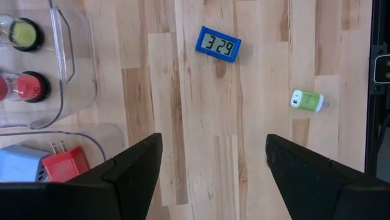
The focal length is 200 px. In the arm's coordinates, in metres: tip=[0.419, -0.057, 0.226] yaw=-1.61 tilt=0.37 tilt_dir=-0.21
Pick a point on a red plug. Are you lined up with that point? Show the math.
Red plug: pixel (64, 166)
Going straight down, the gripper lands at: (194, 125)
Gap right in the picture ≈ -0.189 m
Gap up in the picture ≈ -0.056 m
Picture right, in the arm's axes = (cos(yaw), sin(yaw)) = (cos(-1.61), sin(-1.61)) = (-0.039, -0.999)
Picture up, in the arm's axes = (-sin(yaw), cos(yaw)) = (0.999, -0.039)
Move = gap right * picture right + gap up * picture up = -0.189 * (-0.039, -0.999) + (-0.056) * (0.999, -0.039) = (-0.049, 0.191) m
Goal = tip + move = (0.419, -0.057) + (-0.049, 0.191) = (0.370, 0.134) m
Length of the move = sqrt((-0.049)^2 + 0.191^2) = 0.197 m
Lined up (within 0.02 m)? 0.197 >= 0.02, so no
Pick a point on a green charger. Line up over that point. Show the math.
Green charger: pixel (307, 100)
Going straight down, the gripper lands at: (194, 125)
Gap right in the picture ≈ 0.169 m
Gap up in the picture ≈ 0.039 m
Picture right, in the arm's axes = (cos(yaw), sin(yaw)) = (cos(-1.61), sin(-1.61)) = (-0.039, -0.999)
Picture up, in the arm's axes = (-sin(yaw), cos(yaw)) = (0.999, -0.039)
Move = gap right * picture right + gap up * picture up = 0.169 * (-0.039, -0.999) + 0.039 * (0.999, -0.039) = (0.032, -0.170) m
Goal = tip + move = (0.419, -0.057) + (0.032, -0.170) = (0.451, -0.227) m
Length of the move = sqrt(0.032^2 + (-0.170)^2) = 0.173 m
Lined up to begin with (within 0.02 m)? 0.173 >= 0.02, so no
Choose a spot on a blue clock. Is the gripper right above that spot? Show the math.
Blue clock: pixel (217, 44)
Going straight down, the gripper lands at: (194, 125)
Gap right in the picture ≈ 0.033 m
Gap up in the picture ≈ 0.121 m
Picture right, in the arm's axes = (cos(yaw), sin(yaw)) = (cos(-1.61), sin(-1.61)) = (-0.039, -0.999)
Picture up, in the arm's axes = (-sin(yaw), cos(yaw)) = (0.999, -0.039)
Move = gap right * picture right + gap up * picture up = 0.033 * (-0.039, -0.999) + 0.121 * (0.999, -0.039) = (0.120, -0.038) m
Goal = tip + move = (0.419, -0.057) + (0.120, -0.038) = (0.539, -0.095) m
Length of the move = sqrt(0.120^2 + (-0.038)^2) = 0.126 m
Lined up (within 0.02 m)? 0.126 >= 0.02, so no
